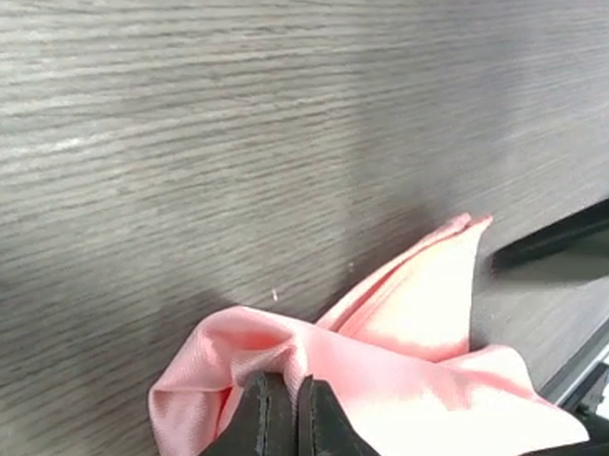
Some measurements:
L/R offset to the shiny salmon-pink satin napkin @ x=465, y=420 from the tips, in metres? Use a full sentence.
To line the gripper up with the shiny salmon-pink satin napkin @ x=465, y=420, it needs to move 0.059 m right.
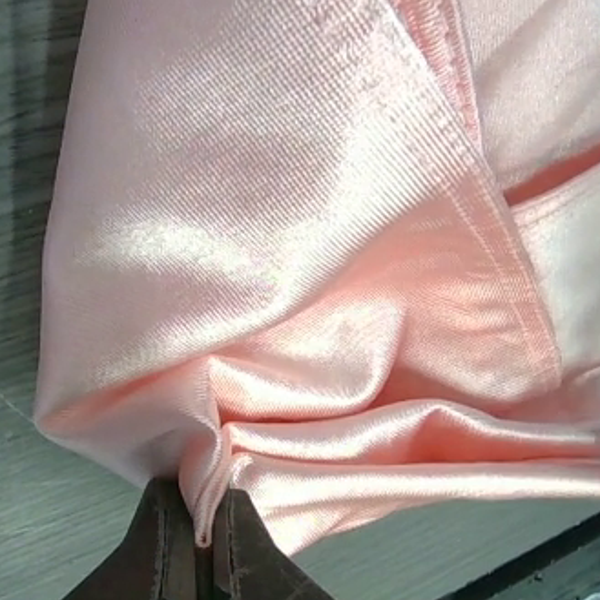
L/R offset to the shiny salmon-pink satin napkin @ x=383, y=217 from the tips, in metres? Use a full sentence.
To line the gripper up with the shiny salmon-pink satin napkin @ x=383, y=217, it needs to move 0.036 m right.
